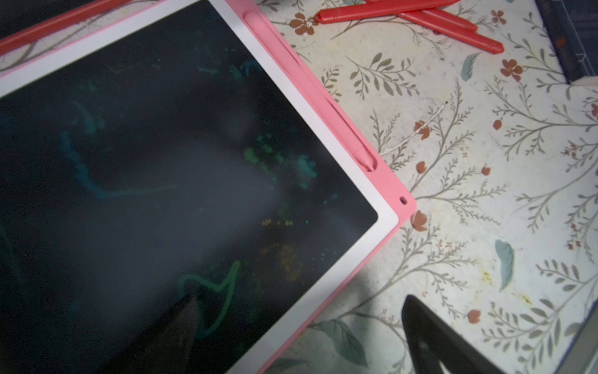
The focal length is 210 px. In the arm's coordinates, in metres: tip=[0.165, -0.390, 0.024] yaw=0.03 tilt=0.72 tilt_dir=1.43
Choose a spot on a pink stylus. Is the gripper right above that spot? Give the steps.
Pink stylus: at (310, 87)
Spot straight below the gripper: (296, 299)
Gap right in the picture ≈ 0.008 m
Gap up in the picture ≈ 0.113 m
Picture right, in the arm's axes = (cos(yaw), sin(yaw)) = (cos(0.03), sin(0.03)) = (1.000, 0.030)
Picture up, in the arm's axes = (-sin(yaw), cos(yaw)) = (-0.030, 1.000)
Move = gap right * picture right + gap up * picture up = 0.008 * (1.000, 0.030) + 0.113 * (-0.030, 1.000) = (0.005, 0.113) m
New position = tip + move = (0.165, -0.390) + (0.005, 0.113) = (0.170, -0.277) m
Length of the move = sqrt(0.005^2 + 0.113^2) = 0.113 m
Lined up (within 0.02 m)? 0.113 >= 0.02, so no
